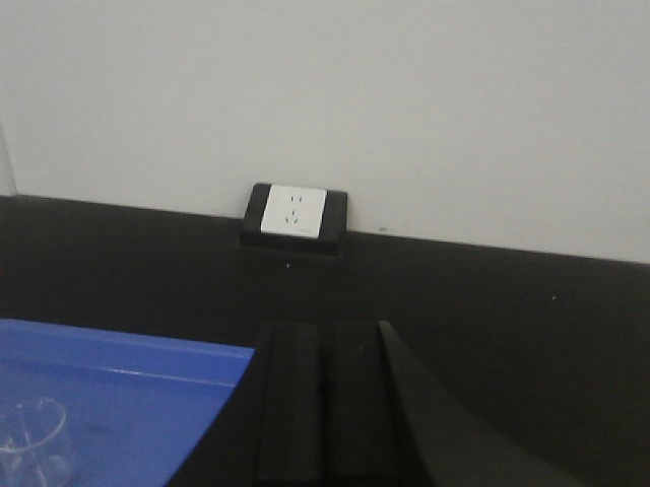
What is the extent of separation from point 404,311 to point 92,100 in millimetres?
570

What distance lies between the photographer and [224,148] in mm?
782

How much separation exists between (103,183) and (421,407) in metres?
0.859

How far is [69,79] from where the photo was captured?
772 millimetres

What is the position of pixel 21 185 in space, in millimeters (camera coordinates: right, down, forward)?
(-519, -72, 868)

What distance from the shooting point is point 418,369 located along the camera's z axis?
0.312ft

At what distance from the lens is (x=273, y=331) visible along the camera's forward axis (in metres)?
0.111

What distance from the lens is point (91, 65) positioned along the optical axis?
2.485 ft

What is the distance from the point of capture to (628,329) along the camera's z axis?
0.603 m

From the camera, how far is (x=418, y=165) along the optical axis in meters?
0.747

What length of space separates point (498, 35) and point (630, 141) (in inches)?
9.23

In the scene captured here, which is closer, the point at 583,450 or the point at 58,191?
the point at 583,450

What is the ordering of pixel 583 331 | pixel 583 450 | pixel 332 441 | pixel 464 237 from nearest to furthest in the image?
pixel 332 441
pixel 583 450
pixel 583 331
pixel 464 237

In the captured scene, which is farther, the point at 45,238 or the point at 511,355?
the point at 45,238

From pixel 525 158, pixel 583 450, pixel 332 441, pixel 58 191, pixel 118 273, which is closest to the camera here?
pixel 332 441

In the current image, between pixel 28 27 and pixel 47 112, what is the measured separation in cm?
12.5

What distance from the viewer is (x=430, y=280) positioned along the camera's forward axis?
26.79 inches

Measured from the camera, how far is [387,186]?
2.524ft

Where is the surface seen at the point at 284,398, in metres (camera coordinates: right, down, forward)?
(-0.007, 0.029, 0.086)

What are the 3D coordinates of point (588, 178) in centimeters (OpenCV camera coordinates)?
(37.5, -7.0, 71.8)

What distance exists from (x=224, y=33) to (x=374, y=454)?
716 millimetres

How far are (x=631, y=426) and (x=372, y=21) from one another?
54.9 centimetres

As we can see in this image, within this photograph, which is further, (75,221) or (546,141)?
(75,221)
